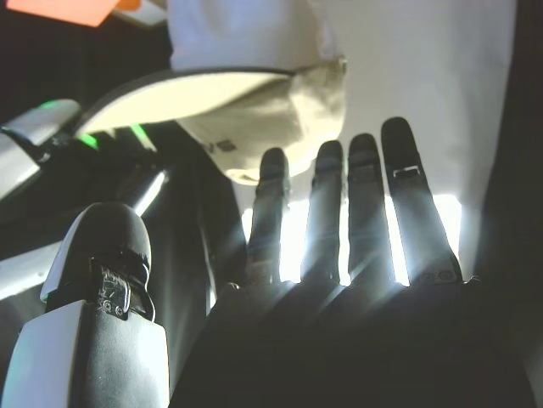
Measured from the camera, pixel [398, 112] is 531 mm away.
